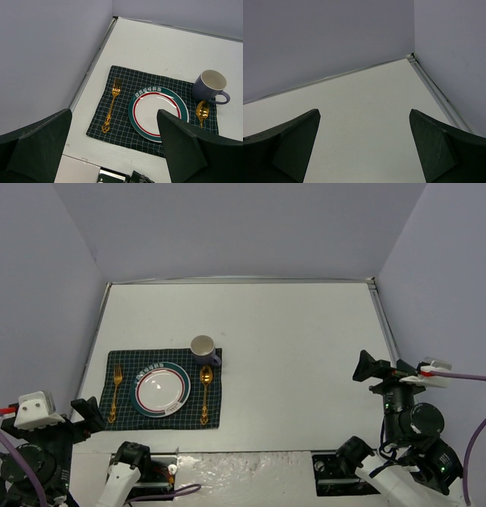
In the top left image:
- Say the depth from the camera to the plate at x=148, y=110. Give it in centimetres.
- 50.2cm
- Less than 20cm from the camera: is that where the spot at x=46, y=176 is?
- yes
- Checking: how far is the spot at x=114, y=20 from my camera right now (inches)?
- 31.4in
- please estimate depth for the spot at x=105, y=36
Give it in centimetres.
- 73.5cm
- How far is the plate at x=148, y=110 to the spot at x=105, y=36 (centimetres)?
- 44.8cm
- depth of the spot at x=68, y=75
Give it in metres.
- 0.513m
